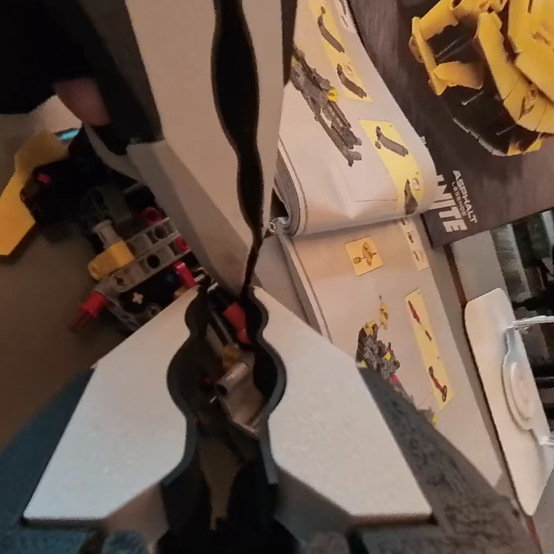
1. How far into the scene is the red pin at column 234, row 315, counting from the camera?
5.8 in
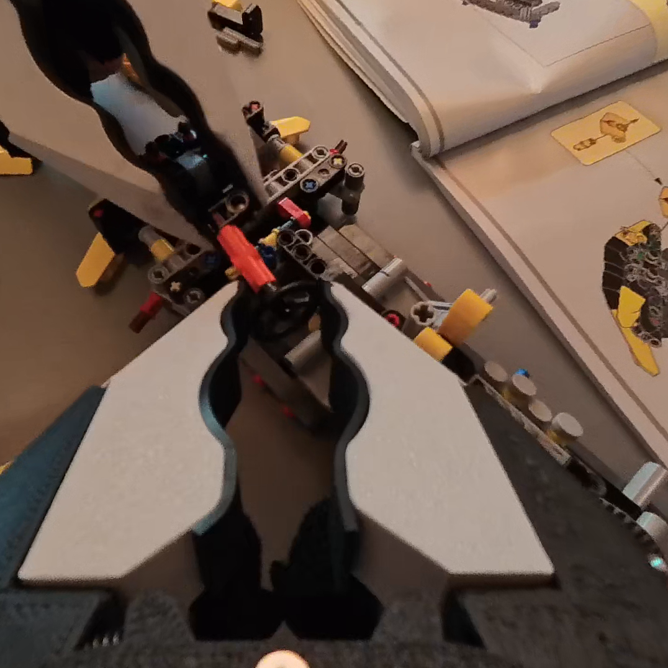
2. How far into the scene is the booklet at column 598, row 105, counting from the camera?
9.8 in
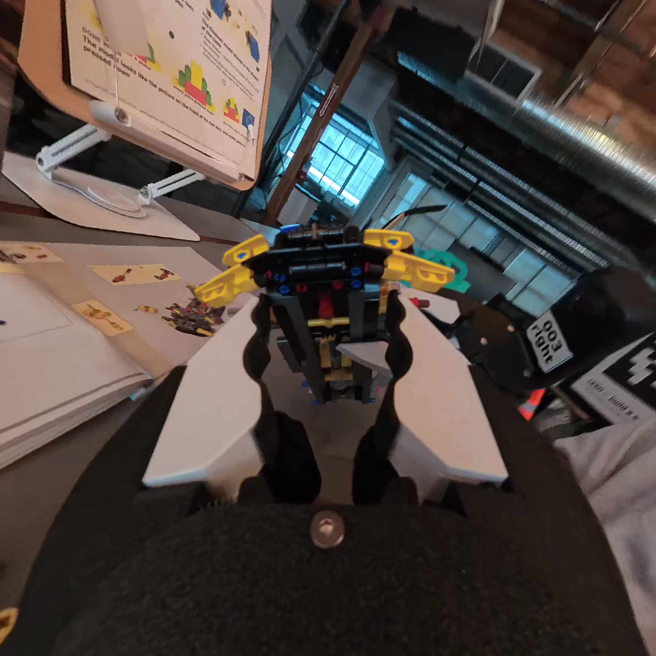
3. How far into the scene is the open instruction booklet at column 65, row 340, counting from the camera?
7.5 in
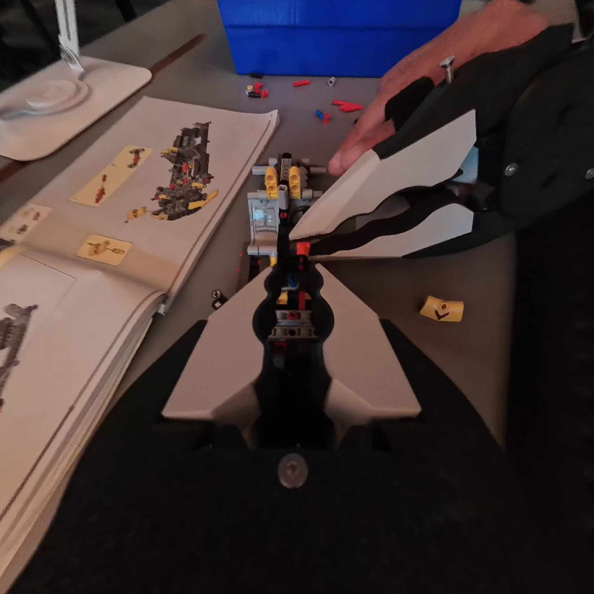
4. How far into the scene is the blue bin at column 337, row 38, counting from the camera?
12.5 in
